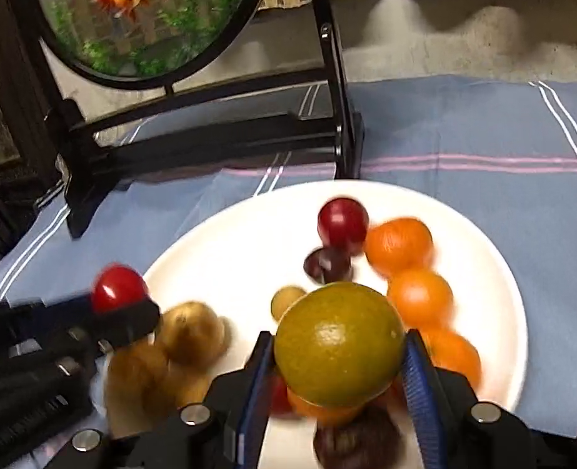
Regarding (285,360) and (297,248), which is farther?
(297,248)

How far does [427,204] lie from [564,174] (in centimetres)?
13.5

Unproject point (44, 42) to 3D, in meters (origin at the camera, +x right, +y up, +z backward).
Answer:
(-0.296, 0.222, -0.343)

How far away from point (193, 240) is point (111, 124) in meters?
0.21

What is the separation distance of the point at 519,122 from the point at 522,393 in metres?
0.28

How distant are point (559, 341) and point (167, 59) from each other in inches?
15.62

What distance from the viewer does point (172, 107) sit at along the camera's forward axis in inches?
14.49

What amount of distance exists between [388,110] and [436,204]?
21.2 cm

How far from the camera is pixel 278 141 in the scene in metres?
0.37

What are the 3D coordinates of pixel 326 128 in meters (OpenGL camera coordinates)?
(0.034, 0.100, -0.350)

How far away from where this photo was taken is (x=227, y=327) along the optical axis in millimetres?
256

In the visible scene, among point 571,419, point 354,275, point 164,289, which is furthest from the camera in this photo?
point 164,289

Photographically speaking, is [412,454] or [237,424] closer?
[237,424]

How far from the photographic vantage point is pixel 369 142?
1.241 feet

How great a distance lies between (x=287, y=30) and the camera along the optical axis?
0.91 meters

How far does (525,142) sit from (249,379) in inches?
13.08

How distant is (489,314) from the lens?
0.618ft

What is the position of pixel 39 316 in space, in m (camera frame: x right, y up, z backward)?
(-0.121, -0.037, -0.152)

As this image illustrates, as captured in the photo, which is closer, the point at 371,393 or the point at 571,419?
the point at 371,393

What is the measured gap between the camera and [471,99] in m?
0.38

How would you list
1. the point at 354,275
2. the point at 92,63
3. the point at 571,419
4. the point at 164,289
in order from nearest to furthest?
1. the point at 571,419
2. the point at 354,275
3. the point at 164,289
4. the point at 92,63

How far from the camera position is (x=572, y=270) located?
197mm

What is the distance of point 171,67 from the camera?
344mm
